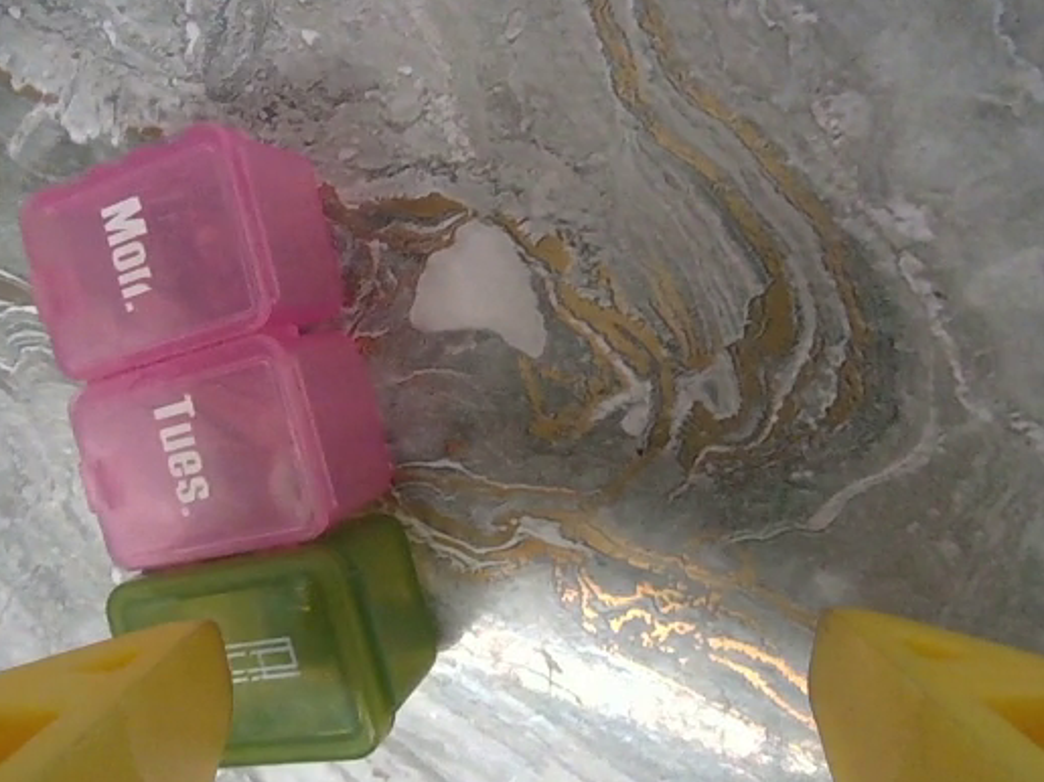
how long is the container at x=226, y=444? roughly 43 millimeters
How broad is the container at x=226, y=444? roughly 28 millimeters
